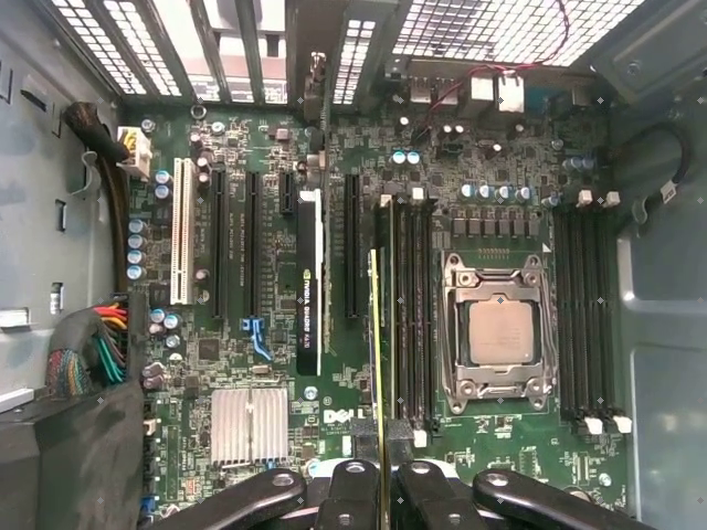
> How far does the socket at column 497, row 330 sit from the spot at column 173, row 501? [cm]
22.2 centimeters
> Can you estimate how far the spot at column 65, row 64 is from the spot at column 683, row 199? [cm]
34.0 centimeters
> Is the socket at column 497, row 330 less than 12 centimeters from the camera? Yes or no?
no
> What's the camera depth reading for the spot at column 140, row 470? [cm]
22.7 centimeters
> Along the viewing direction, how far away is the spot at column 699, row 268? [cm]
24.6 centimeters
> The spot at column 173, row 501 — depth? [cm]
25.5 centimeters
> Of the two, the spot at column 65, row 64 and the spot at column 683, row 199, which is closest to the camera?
the spot at column 65, row 64
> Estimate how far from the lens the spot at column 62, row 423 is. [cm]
15.9 centimeters
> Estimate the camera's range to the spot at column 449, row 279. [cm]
28.6 centimeters
